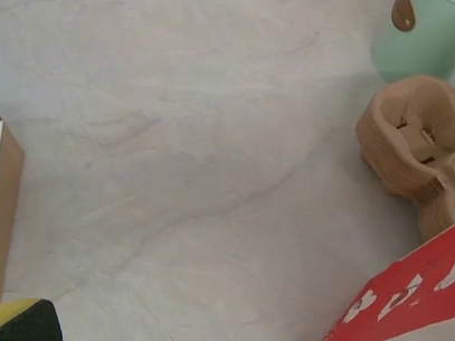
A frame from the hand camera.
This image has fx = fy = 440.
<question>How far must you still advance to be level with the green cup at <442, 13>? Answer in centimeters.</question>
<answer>39.5 cm</answer>
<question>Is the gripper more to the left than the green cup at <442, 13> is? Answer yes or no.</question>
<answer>yes</answer>
